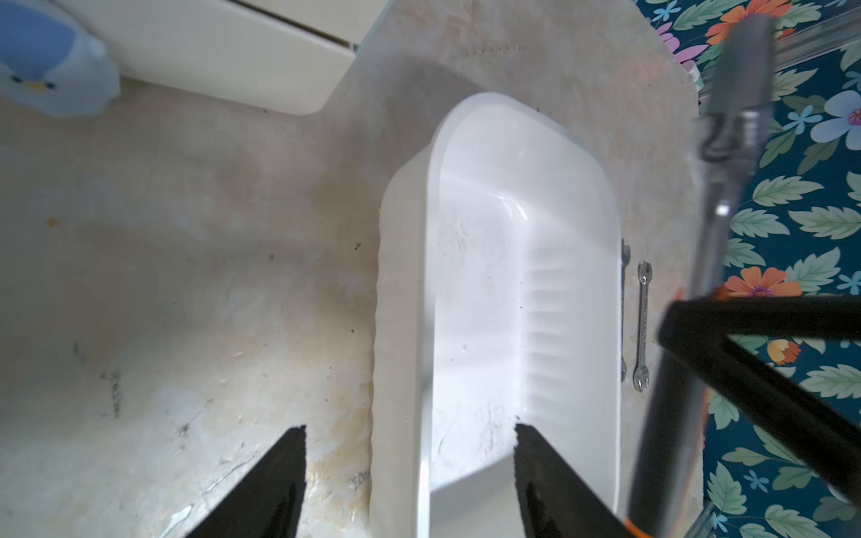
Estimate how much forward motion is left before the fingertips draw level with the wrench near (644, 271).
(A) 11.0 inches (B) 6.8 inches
(A)
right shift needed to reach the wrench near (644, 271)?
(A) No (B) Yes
(B)
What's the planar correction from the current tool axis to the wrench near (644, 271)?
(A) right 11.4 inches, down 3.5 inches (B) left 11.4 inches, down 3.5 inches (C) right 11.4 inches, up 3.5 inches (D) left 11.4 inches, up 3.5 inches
(A)
